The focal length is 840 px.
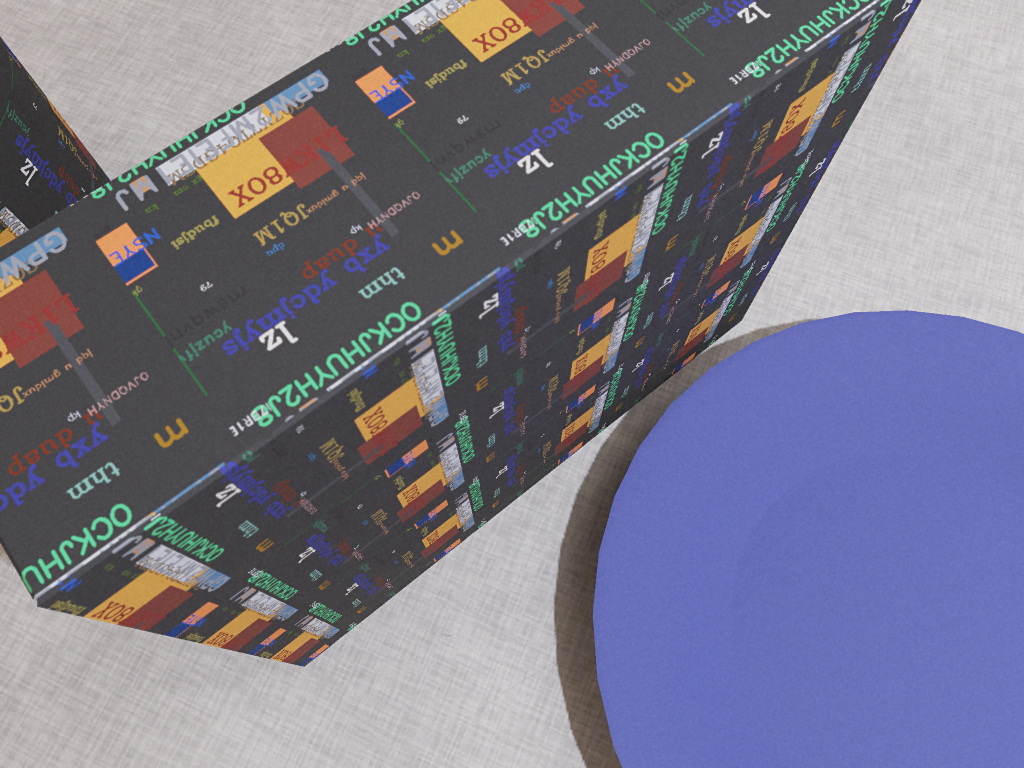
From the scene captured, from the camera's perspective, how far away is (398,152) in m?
0.152

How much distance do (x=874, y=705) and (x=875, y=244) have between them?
0.569 ft

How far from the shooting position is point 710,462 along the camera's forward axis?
28.7 centimetres

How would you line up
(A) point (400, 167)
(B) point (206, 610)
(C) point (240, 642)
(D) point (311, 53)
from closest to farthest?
(A) point (400, 167)
(B) point (206, 610)
(C) point (240, 642)
(D) point (311, 53)

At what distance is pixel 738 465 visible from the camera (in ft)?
0.954

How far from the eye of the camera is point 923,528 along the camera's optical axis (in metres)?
0.289

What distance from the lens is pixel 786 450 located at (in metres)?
0.295

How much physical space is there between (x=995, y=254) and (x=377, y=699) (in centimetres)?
28.6

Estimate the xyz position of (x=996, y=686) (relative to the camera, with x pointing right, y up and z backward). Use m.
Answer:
(0.155, -0.097, -0.270)

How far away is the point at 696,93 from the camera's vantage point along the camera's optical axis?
0.156 metres

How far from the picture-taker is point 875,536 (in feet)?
0.944

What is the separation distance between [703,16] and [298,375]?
103mm

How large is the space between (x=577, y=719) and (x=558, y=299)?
0.528 feet

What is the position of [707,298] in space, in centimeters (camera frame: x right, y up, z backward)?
(5.9, 2.6, -25.6)

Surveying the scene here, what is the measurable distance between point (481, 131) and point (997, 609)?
0.241 metres

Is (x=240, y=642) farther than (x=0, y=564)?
No

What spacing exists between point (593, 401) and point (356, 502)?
99 mm

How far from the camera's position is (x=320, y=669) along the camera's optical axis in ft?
0.910

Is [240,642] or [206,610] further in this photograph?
[240,642]

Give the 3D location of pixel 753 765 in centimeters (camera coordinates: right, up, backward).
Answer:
(7.4, -11.7, -25.9)

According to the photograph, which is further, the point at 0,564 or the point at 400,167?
the point at 0,564

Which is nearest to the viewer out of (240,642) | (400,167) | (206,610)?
(400,167)

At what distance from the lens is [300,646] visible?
9.90 inches
